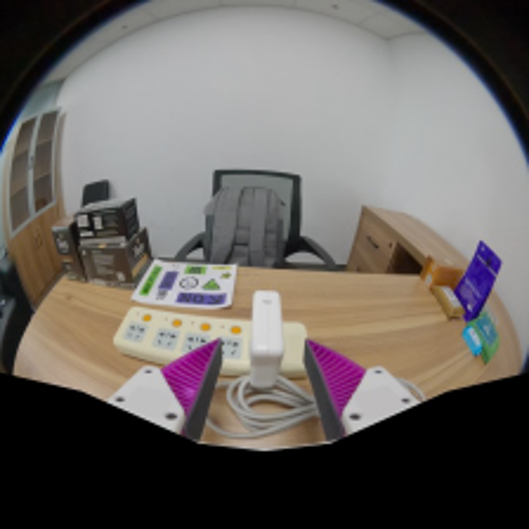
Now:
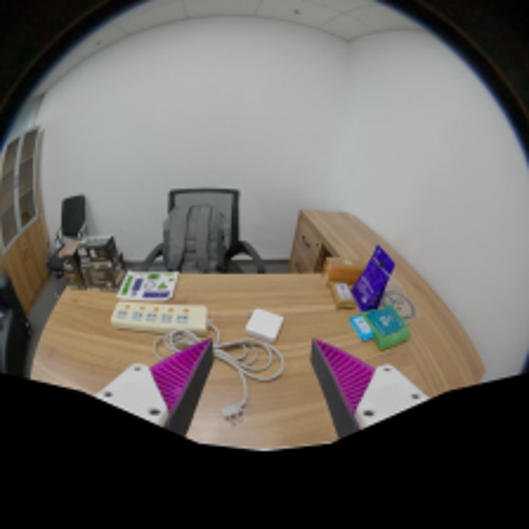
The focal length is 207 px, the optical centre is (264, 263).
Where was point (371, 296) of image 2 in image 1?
[477, 302]
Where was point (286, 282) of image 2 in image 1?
[390, 285]
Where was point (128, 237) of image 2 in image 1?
[160, 230]
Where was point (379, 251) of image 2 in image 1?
[482, 248]
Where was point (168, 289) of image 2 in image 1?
[223, 291]
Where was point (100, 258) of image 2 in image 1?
[109, 231]
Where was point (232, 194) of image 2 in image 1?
[292, 180]
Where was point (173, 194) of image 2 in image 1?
[219, 175]
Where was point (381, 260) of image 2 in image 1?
[486, 258]
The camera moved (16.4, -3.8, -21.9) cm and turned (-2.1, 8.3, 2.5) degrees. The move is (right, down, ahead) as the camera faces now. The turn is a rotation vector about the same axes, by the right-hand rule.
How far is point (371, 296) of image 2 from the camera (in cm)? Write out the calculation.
Match in image 1: (477, 302)
Lens distortion: too large to triangulate
Depth by eye ≈ 56.5 cm
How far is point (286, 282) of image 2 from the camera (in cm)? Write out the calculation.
Match in image 1: (390, 285)
Lens distortion: too large to triangulate
Depth by eye ≈ 68.7 cm
